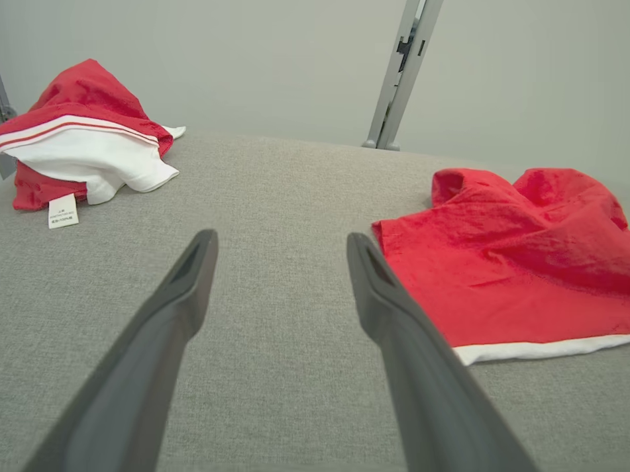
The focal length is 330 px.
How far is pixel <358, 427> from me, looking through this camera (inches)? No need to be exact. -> Approximately 9 inches
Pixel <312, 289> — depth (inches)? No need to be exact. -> Approximately 11 inches
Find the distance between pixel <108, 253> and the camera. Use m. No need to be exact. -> Approximately 0.26 metres
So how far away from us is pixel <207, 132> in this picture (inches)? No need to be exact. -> Approximately 20 inches
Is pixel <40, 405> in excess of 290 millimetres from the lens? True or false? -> False
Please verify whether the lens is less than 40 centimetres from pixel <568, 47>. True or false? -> False
